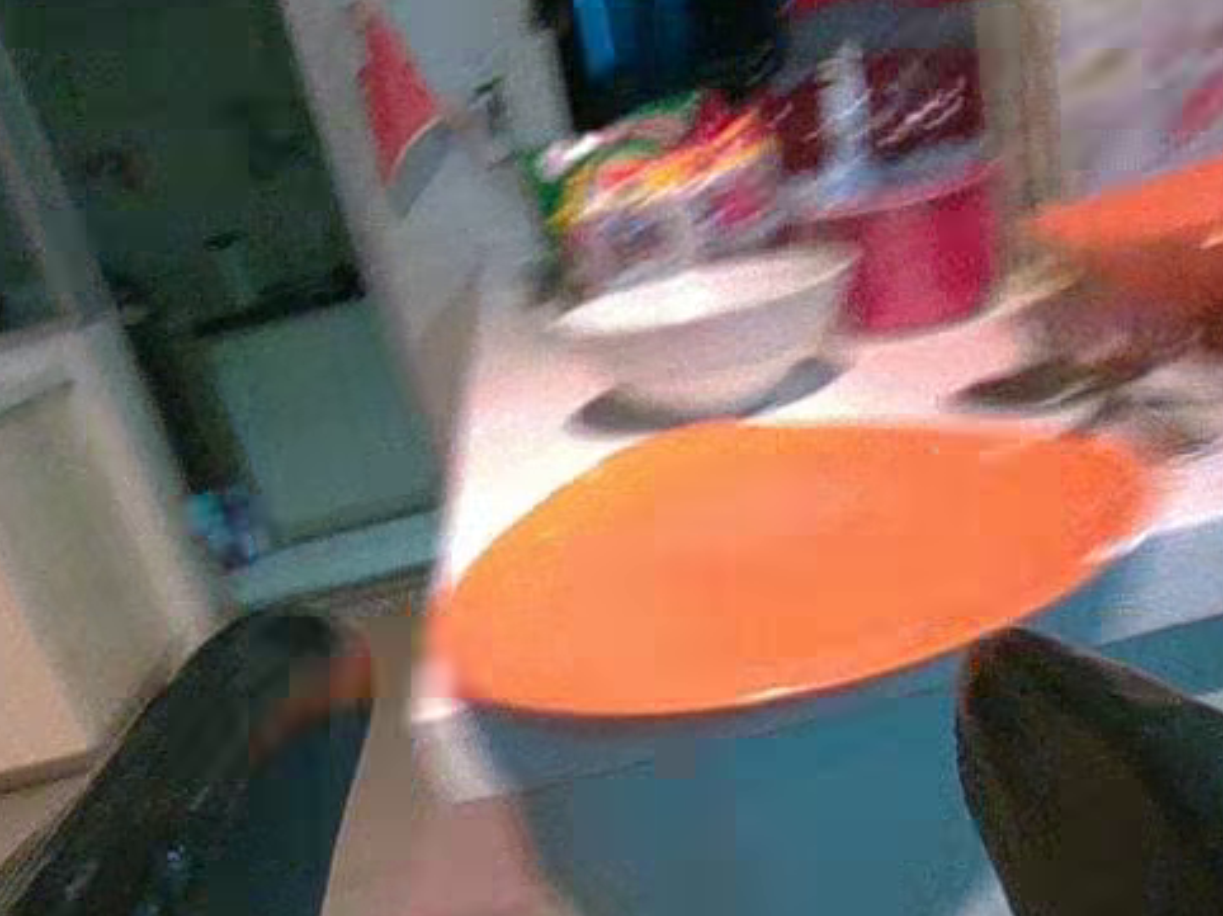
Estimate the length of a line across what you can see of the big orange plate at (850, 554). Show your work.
Physical size ≈ 22.3 cm
Edge pixels: (452, 591), (1139, 528)
Size in the image = √((1139 − 452)² + (591 − 528)²) = 690 px
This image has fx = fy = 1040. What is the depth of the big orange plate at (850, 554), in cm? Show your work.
Distance from the camera = focal length × physical size ÷ size in the image = 1040 × 22.3 ÷ 690 = 33.6 cm
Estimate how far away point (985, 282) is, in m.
0.614
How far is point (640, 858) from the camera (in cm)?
36.4
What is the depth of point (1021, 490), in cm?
35.1
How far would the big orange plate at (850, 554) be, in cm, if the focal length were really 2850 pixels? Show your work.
Distance from the camera = focal length × physical size ÷ size in the image = 2850 × 22.3 ÷ 690 = 92.1 cm
